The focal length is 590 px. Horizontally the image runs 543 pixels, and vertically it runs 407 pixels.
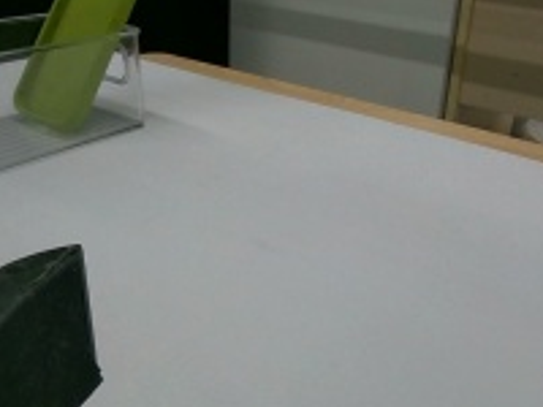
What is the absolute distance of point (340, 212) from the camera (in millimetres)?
347

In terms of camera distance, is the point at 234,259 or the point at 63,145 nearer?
the point at 234,259

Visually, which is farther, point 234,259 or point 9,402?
point 234,259

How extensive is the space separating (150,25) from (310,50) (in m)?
0.484

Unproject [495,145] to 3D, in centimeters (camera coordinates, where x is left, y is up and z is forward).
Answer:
(-19.7, 5.1, 50.7)

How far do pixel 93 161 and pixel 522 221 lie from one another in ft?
0.925

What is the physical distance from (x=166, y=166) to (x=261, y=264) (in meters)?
0.138

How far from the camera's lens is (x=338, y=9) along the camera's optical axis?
1.633 metres

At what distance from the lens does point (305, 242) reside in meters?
0.316

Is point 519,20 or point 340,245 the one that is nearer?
point 340,245

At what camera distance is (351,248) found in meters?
0.311

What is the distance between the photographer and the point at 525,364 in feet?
0.752

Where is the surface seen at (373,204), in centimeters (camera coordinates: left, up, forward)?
(-6.2, -0.1, 35.6)

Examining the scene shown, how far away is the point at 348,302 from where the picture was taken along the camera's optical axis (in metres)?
0.267

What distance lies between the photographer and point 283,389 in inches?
8.65

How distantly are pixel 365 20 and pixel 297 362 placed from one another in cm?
149.1

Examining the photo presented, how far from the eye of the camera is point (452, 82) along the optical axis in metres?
1.525
